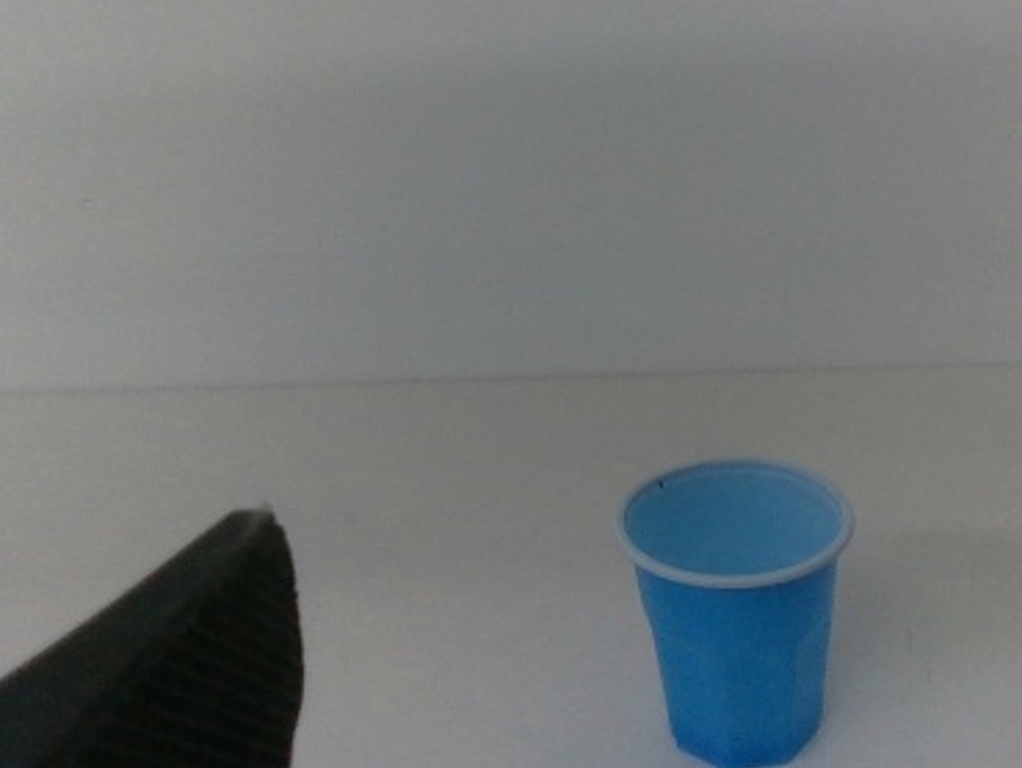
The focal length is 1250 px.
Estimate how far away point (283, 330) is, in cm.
67.7
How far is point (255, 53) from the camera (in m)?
0.622
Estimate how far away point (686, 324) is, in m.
0.655
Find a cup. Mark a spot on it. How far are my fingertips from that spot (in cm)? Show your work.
Where the fingertips would meet: pixel (669, 616), depth ≈ 11.9 cm
Cup: pixel (741, 609), depth ≈ 35.0 cm
Forward = object depth − fingertip depth = 35.0 − 11.9 = 23.1 cm
Right of the fingertips ≈ 3.5 cm
Down from the fingertips ≈ 6.0 cm
Straight-line distance = √(forward² + right² + down²) = √(23.1² + 3.5² + 6.0²) = 24.1 cm
